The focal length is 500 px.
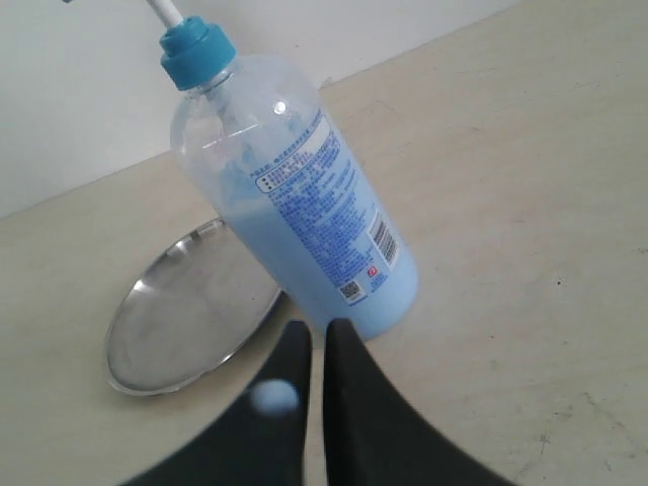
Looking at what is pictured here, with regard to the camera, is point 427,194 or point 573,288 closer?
point 573,288

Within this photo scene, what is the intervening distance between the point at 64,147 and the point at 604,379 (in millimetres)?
681

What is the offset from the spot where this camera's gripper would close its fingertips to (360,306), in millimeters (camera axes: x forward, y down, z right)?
(171, 16, 23)

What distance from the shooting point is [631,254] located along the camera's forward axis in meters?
0.265

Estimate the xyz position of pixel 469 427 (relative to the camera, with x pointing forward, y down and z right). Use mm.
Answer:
(237, 96, 70)

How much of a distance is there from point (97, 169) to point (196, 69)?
54.7 centimetres

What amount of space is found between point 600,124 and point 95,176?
63.5 centimetres

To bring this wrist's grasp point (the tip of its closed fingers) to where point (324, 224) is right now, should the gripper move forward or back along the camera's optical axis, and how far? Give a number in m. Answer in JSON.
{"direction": "forward", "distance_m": 0.135}

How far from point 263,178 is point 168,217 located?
355 mm

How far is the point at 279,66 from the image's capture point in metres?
0.238

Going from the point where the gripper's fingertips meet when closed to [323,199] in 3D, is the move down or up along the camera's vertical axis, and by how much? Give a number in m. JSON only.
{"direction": "up", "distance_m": 0.044}

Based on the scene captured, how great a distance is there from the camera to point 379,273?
0.286 meters

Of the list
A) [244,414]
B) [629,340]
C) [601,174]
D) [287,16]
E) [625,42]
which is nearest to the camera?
[244,414]

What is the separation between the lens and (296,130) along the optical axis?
23.2 cm

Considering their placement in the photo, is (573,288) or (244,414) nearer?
(244,414)

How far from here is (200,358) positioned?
0.362m

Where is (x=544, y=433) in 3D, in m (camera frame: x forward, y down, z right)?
(0.220, 0.092, 0.097)

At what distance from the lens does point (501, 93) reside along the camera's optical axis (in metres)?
0.433

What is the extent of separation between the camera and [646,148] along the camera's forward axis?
12.29 inches

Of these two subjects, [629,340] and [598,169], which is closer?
[629,340]

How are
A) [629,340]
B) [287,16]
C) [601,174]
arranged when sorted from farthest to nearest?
[287,16], [601,174], [629,340]

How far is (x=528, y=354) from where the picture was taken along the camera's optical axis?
25.0 cm

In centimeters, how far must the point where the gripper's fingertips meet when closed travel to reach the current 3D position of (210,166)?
14.1

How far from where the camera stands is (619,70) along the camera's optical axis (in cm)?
38.0

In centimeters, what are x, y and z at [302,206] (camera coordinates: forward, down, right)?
(24.6, -0.9, -1.0)

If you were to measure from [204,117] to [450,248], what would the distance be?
181 mm

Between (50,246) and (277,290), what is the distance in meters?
0.444
